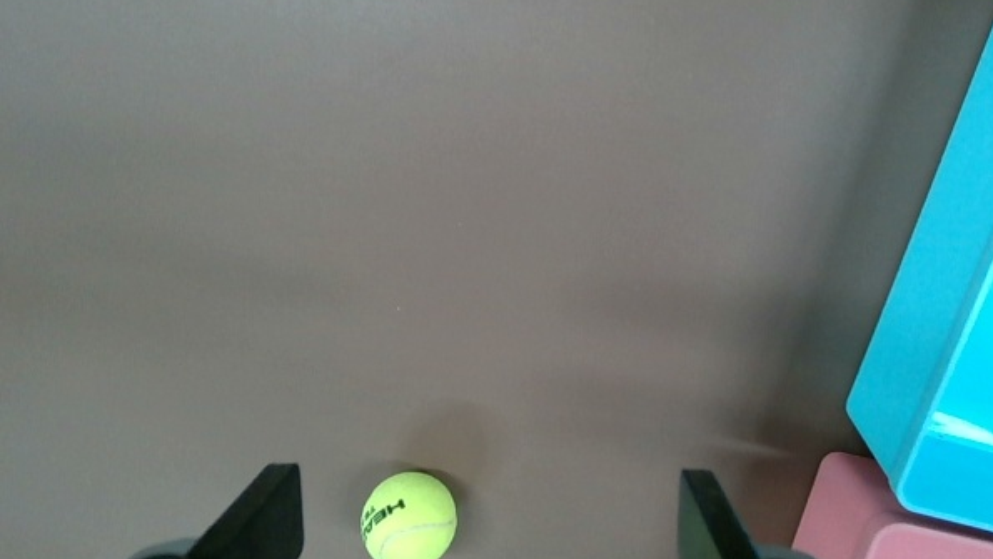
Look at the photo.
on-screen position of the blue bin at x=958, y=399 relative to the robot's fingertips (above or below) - above
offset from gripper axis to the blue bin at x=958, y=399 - right: 12.2 in; down: 3.2 in
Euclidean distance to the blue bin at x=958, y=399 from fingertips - 16.7 in
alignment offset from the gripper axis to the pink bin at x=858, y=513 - right: 8.3 in; down: 5.1 in
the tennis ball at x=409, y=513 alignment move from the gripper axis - left: 2.8 in; down: 5.7 in
